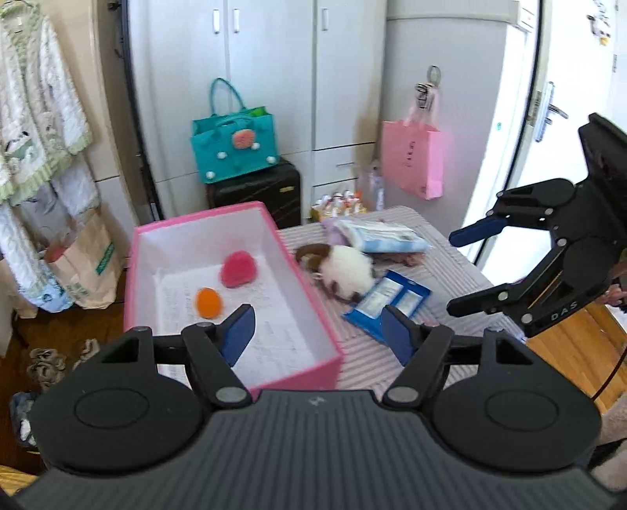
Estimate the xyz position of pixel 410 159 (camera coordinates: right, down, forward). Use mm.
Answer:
(379, -325, 1086)

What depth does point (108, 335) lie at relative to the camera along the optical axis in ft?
3.404

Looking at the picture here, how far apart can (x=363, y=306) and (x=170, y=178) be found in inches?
39.70

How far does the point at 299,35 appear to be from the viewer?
949mm

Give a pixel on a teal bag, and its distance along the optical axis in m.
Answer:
[232, 147], 0.949 m

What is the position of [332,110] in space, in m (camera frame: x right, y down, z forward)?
(0.075, -0.586, 1.219)

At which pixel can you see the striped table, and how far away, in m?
(364, 360), 0.363 m

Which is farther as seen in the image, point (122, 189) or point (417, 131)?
point (122, 189)

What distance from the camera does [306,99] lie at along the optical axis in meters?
1.138

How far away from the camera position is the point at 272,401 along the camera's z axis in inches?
2.21

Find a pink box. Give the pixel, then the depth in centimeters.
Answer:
(297, 270), 34.9 centimeters

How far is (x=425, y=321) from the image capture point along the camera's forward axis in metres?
0.413

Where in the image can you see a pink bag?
(413, 156)

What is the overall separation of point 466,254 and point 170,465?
4.050ft

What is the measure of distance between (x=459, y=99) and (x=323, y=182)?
0.778 metres

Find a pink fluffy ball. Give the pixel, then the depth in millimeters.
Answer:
[238,269], 445 millimeters

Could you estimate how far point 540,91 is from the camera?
0.635 m

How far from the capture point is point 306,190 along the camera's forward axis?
1.429m

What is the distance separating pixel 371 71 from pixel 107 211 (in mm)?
1386

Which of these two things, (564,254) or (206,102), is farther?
(206,102)

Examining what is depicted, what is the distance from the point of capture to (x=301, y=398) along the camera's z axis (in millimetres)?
57

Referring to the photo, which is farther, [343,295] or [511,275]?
[511,275]

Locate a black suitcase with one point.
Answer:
[255,192]
